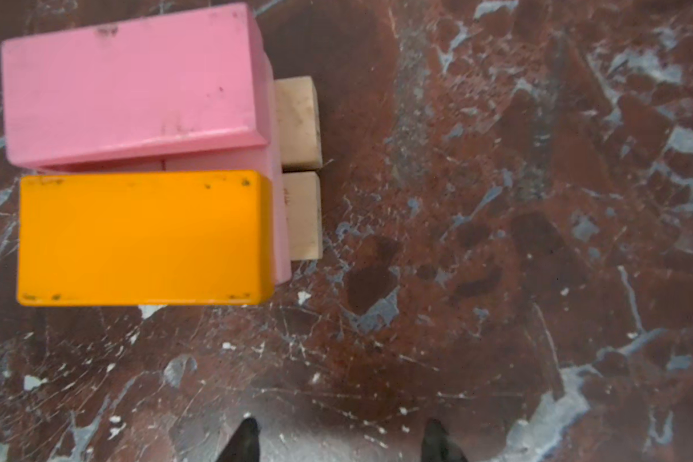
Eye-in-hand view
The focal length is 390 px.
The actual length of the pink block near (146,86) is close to 6.2 cm.
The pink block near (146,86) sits 9.0 cm from the camera.
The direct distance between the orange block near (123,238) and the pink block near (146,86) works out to 3.3 cm.
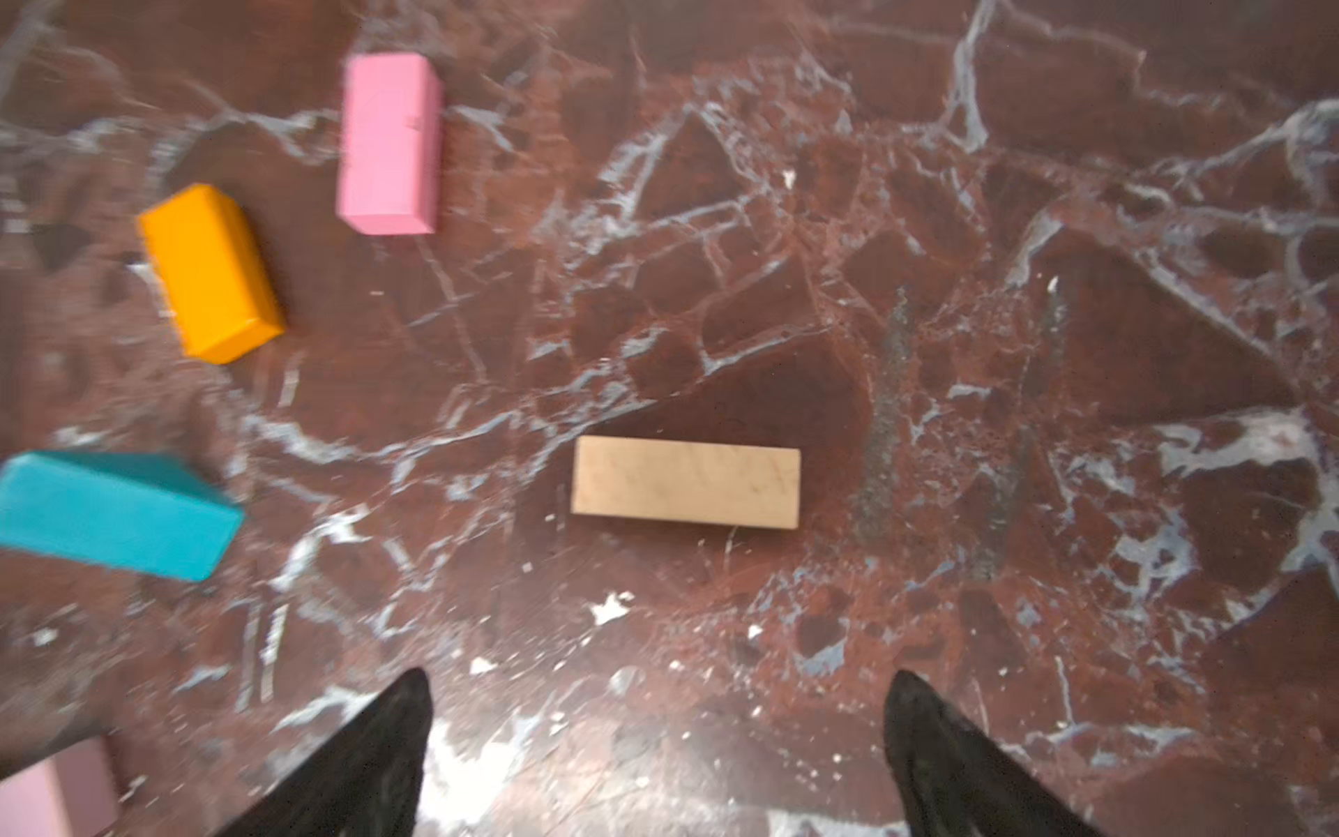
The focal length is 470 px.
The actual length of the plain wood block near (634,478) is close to 7.5 cm.
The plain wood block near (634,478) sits 16.0 cm from the camera.
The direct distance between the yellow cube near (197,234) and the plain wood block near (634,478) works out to 18.6 cm.
